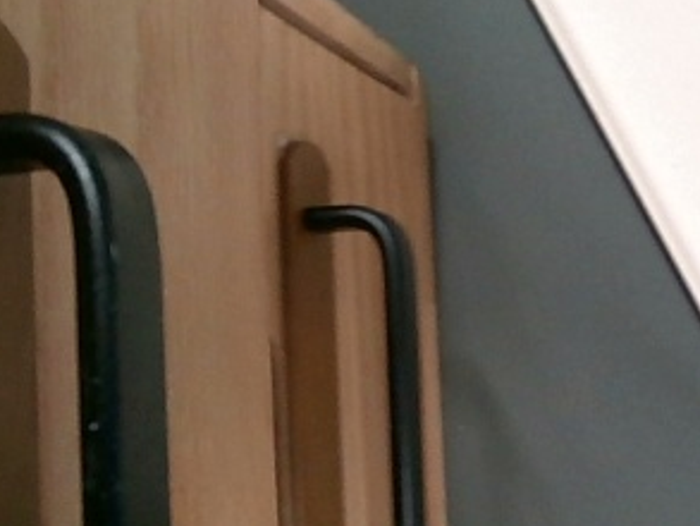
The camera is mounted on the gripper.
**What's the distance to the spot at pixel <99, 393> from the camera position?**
Around 15.0 cm.

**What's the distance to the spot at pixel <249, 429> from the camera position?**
Around 25.5 cm.

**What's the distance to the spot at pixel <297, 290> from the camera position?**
Around 28.2 cm.

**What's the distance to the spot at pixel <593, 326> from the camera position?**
Around 38.4 cm.

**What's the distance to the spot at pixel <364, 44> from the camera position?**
Around 36.5 cm.

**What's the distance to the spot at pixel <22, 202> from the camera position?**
Around 18.0 cm.

